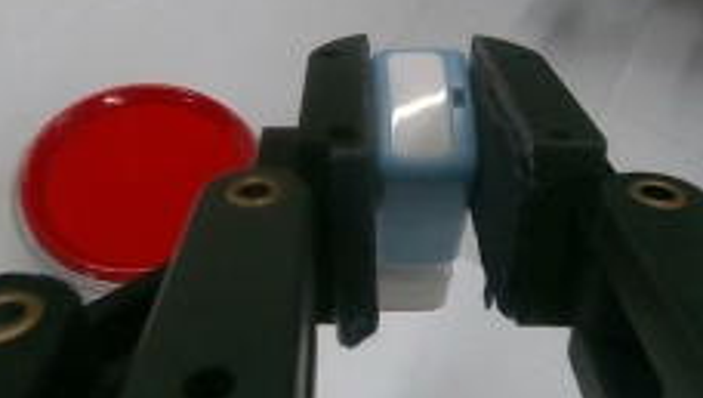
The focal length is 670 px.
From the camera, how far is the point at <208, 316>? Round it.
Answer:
Approx. 0.06 m.
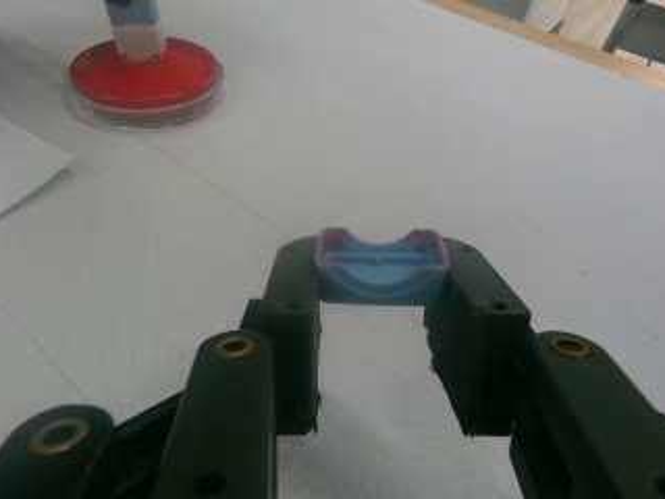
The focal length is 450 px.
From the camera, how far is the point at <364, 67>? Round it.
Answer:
Approx. 0.30 m.
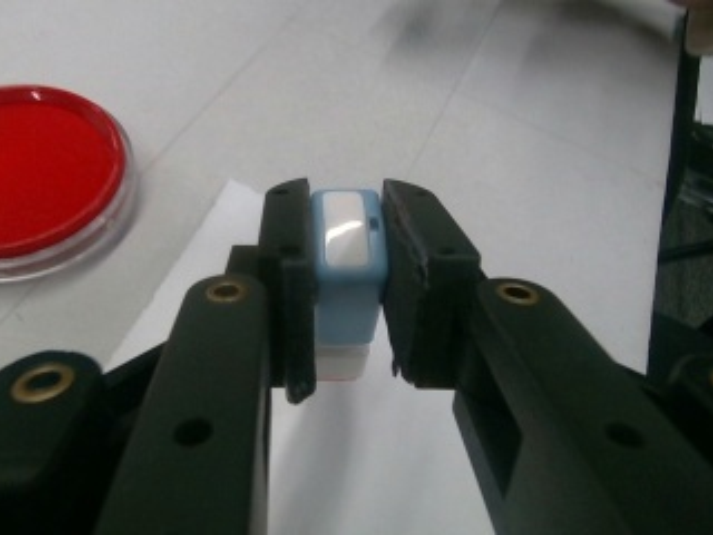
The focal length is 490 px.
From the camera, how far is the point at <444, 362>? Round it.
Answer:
Approx. 0.09 m.
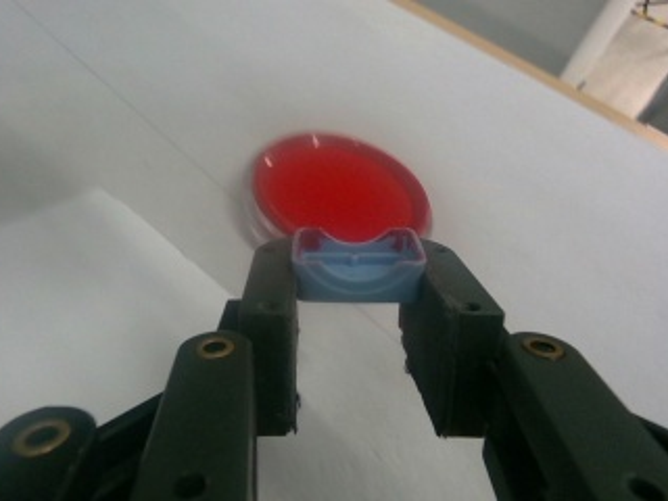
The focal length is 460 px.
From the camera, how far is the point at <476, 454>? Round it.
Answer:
Approx. 0.14 m.
